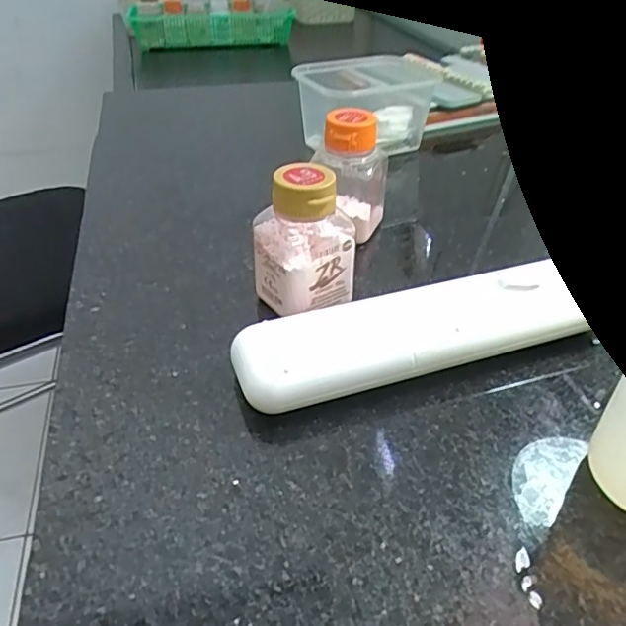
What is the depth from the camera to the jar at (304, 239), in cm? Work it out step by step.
Edges: (303, 162), (303, 312)
True span parallel to the image plane ≈ 7.4 cm
Span in the image = 312 − 162 = 150 px
Focal length ≈ 570 px
Depth = focal length × true span ÷ span in the image = 570 × 7.4 ÷ 150 = 28.1 cm
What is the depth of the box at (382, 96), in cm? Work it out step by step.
Edges: (293, 78), (439, 78)
True span parallel to the image plane ≈ 11.8 cm
Span in the image = 439 − 293 = 146 px
Depth = focal length × true span ÷ span in the image = 570 × 11.8 ÷ 146 = 46.1 cm
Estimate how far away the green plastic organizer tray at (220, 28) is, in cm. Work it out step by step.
Edges: (125, 24), (294, 18)
True span parallel to the image plane ≈ 30.8 cm
Span in the image = √((294 − 125)² + (24 − 18)²) = 169 px
Depth = focal length × true span ÷ span in the image = 570 × 30.8 ÷ 169 = 103.9 cm
